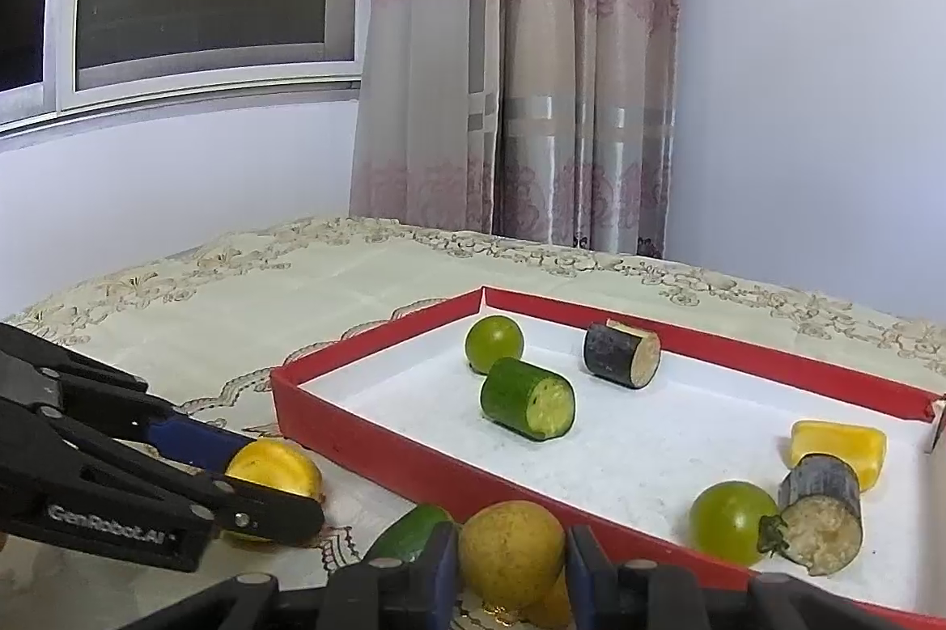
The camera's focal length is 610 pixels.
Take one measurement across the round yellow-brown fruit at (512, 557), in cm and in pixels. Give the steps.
Physical size ≈ 2.6 cm
Edge pixels: (512, 501), (512, 614)
Apparent size = 614 - 501 = 113 px
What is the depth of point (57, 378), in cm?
17.8
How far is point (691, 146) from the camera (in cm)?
121.9
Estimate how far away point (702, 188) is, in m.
1.230
